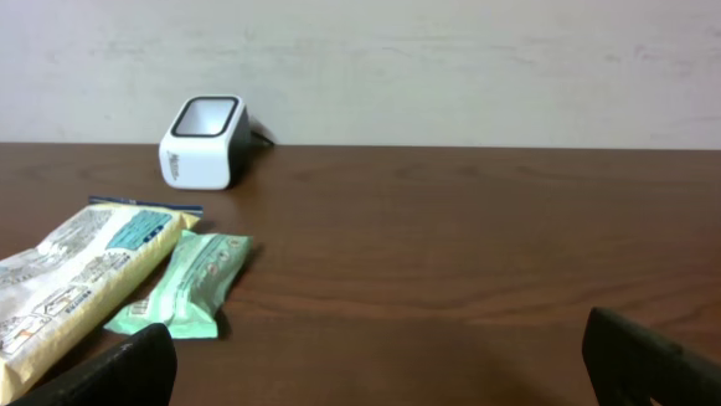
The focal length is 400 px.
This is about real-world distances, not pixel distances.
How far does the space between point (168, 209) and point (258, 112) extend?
0.241m

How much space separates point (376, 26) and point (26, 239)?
459 mm

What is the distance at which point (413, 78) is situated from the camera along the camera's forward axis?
542 mm

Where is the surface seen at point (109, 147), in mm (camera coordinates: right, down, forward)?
(-388, -87, 629)

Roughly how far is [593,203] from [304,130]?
38.9cm

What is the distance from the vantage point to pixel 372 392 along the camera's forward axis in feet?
0.831

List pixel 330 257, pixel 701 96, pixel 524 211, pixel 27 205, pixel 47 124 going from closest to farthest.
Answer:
pixel 330 257 → pixel 524 211 → pixel 27 205 → pixel 701 96 → pixel 47 124

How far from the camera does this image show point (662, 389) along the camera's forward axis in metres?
0.070

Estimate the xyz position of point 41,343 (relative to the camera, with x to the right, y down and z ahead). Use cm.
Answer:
(-20.2, 8.9, 25.6)

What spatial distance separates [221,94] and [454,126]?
33.6 centimetres

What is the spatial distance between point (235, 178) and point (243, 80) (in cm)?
15.4

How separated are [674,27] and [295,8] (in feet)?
1.545

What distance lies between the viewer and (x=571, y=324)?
29.3 cm

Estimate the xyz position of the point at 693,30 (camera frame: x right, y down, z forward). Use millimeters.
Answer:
(410, -213, 484)

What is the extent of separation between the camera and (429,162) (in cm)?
54.7

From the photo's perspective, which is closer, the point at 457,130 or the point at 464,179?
the point at 464,179

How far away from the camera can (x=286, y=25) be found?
526 mm

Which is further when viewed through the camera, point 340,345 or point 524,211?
point 524,211

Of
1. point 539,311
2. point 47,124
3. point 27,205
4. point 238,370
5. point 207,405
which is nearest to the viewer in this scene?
point 207,405

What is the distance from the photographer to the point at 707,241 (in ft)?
1.221

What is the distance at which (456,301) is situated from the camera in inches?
12.59

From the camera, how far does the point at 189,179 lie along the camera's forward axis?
0.483 m
